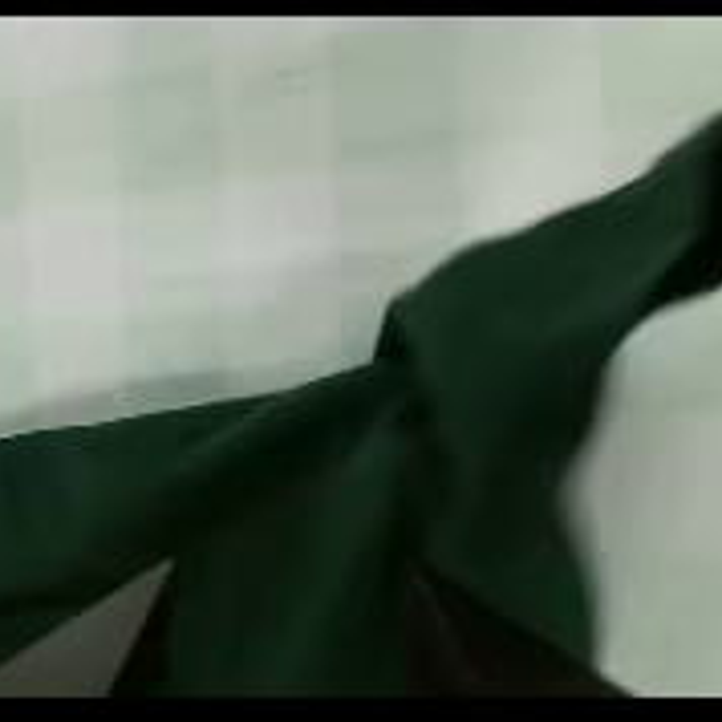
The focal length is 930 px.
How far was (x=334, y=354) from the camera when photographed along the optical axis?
300mm

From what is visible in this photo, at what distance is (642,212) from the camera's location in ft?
0.890

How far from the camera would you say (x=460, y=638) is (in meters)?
0.156

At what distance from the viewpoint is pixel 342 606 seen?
11.53 inches

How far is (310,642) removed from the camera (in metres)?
0.295

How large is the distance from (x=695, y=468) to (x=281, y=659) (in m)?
0.139

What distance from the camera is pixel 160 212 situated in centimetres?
31.8

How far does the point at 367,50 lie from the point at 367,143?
0.029 meters

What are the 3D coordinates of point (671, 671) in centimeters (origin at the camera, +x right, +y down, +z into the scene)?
(8.8, 8.9, 27.1)

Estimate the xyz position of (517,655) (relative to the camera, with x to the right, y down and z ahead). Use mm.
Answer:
(24, 46, 146)

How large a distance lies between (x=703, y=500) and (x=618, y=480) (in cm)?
2.3

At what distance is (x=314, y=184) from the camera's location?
301 millimetres

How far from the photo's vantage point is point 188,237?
31.5 centimetres

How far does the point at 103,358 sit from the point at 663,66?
200 mm

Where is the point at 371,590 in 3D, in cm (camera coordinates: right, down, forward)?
(0.3, 7.3, 29.2)

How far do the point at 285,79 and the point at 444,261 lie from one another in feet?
0.262

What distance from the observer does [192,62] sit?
1.029ft

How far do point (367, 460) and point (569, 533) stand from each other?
2.52 inches
